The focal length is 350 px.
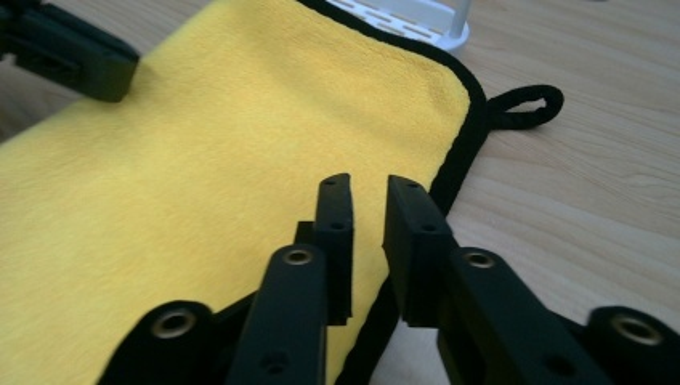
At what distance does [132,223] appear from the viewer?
0.477 feet

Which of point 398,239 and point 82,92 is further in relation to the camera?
point 82,92

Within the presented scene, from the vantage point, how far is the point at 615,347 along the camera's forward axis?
0.171 feet

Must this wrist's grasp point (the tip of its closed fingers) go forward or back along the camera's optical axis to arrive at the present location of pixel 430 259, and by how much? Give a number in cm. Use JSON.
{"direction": "back", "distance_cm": 3.7}

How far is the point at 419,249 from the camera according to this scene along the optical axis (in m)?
0.075

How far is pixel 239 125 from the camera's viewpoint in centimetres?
17.9

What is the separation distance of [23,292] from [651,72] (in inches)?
14.73

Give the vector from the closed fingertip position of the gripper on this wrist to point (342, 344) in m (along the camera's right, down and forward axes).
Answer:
(-0.008, 0.047, 0.009)

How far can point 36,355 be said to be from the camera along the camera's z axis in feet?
0.384

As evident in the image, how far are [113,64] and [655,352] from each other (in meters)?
0.200

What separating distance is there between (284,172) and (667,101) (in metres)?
0.250

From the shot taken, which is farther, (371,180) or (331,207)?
(371,180)

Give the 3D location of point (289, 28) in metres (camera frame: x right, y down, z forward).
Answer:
(-0.029, -0.097, 0.205)

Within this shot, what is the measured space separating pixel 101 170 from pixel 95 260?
0.145 feet

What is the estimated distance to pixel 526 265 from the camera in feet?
0.500

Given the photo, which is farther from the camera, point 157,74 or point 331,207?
point 157,74

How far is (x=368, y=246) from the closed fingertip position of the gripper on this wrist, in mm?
34

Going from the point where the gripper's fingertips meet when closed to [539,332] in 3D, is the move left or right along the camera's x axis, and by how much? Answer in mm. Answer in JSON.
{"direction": "right", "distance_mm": 20}

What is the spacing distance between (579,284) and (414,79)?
12.8 centimetres

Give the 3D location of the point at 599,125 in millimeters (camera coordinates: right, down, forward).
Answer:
(156, -40, 208)

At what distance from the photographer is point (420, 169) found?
0.169 m

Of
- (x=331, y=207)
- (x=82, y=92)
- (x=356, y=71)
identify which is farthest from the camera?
(x=356, y=71)

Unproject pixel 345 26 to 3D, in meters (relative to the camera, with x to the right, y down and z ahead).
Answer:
(0.004, -0.098, 0.205)

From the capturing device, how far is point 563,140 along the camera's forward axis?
0.654 feet

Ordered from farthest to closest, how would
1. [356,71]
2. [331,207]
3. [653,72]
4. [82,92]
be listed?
[653,72] → [356,71] → [82,92] → [331,207]

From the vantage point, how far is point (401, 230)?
8.4 centimetres

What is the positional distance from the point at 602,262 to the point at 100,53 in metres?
0.241
